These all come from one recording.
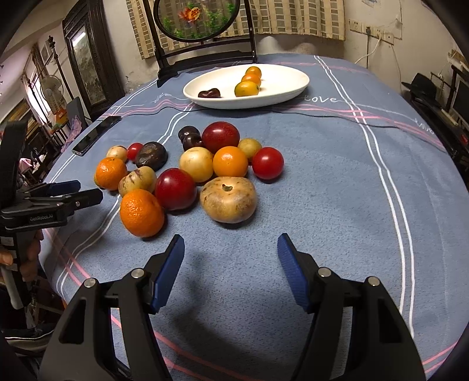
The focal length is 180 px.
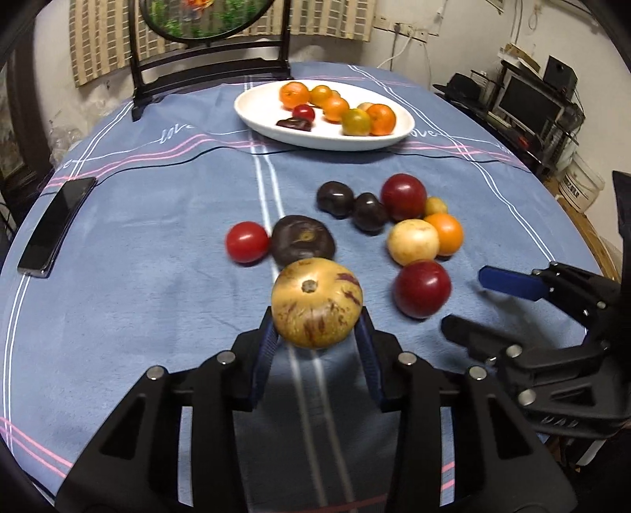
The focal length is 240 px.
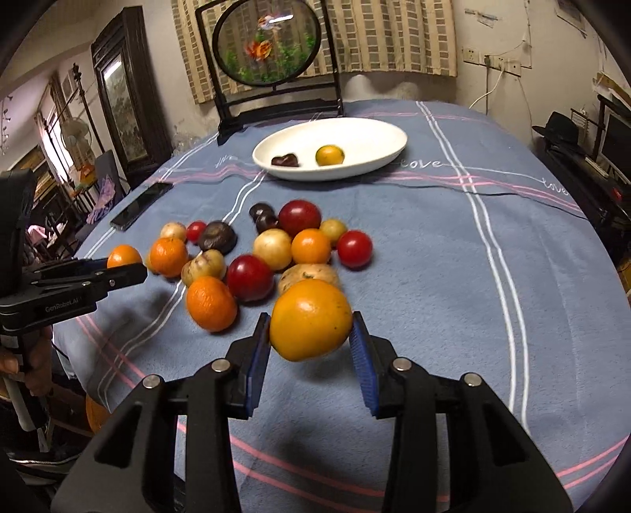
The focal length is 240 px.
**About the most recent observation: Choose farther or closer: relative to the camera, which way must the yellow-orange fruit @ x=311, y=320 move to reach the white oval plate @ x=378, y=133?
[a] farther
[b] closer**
a

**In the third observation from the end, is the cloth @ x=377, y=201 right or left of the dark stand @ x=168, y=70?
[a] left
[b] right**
b

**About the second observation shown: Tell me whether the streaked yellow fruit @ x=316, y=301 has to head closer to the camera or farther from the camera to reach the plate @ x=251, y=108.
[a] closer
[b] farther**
b

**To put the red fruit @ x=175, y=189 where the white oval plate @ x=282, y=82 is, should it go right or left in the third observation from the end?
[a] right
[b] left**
a

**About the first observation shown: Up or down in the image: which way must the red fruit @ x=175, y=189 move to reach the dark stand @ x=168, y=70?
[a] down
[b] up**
b

